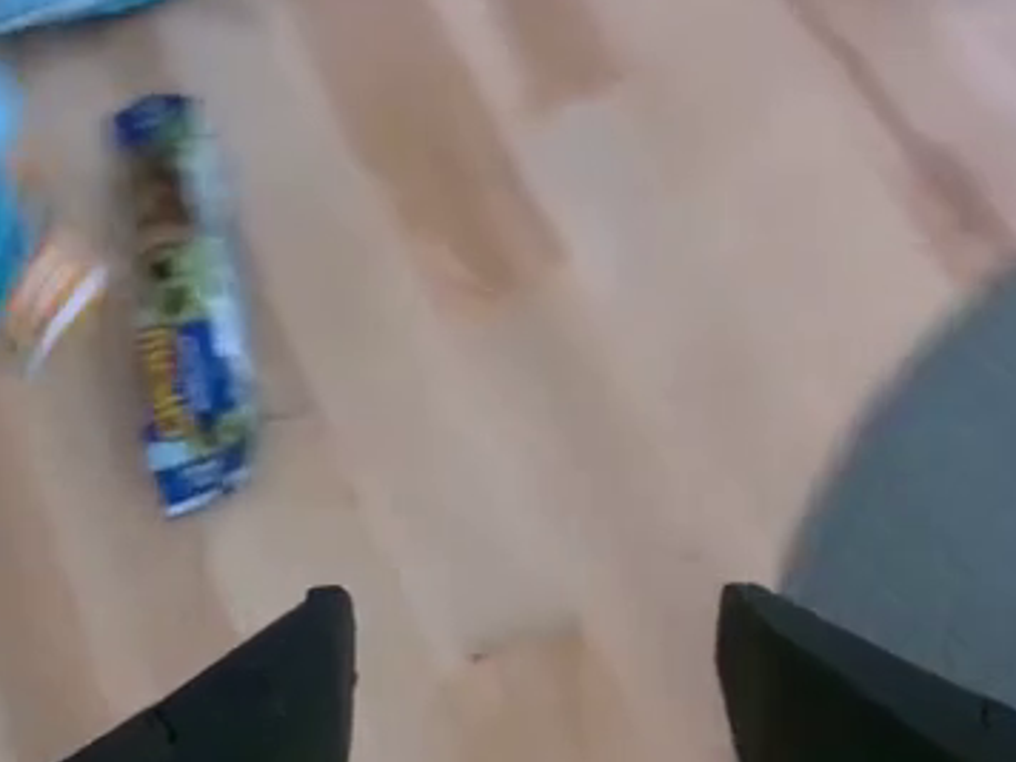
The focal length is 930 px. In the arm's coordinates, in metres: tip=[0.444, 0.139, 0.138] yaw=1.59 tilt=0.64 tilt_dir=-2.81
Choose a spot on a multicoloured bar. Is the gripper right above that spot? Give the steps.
Multicoloured bar: pixel (184, 298)
Going straight down, the gripper lands at: (632, 680)
Error right in the picture ≈ -0.123 m
Error up in the picture ≈ 0.108 m
Picture right, in the arm's axes = (cos(yaw), sin(yaw)) = (cos(1.59), sin(1.59)) = (-0.019, 1.000)
Picture up, in the arm's axes = (-sin(yaw), cos(yaw)) = (-1.000, -0.019)
Move = error right × picture right + error up × picture up = -0.123 × (-0.019, 1.000) + 0.108 × (-1.000, -0.019) = (-0.106, -0.125) m
New position = tip + move = (0.444, 0.139) + (-0.106, -0.125) = (0.338, 0.014) m
Length of the move = √((-0.106)² + (-0.125)²) = 0.164 m
Lined up (within 0.02 m)? 0.164 ≥ 0.02, so no
